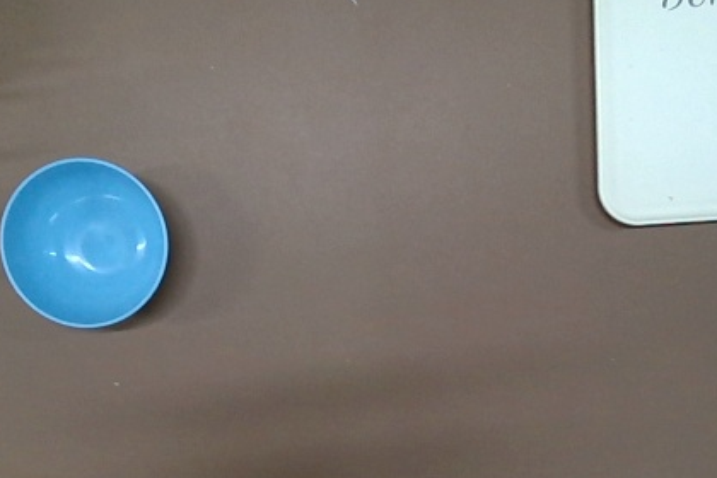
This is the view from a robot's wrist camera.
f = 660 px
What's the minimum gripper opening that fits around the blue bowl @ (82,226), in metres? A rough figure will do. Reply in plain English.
Width-wise, the blue bowl @ (82,226) comes in at 0.13 metres.

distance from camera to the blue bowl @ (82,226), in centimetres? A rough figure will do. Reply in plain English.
From the lens, the blue bowl @ (82,226) is about 56 centimetres away.

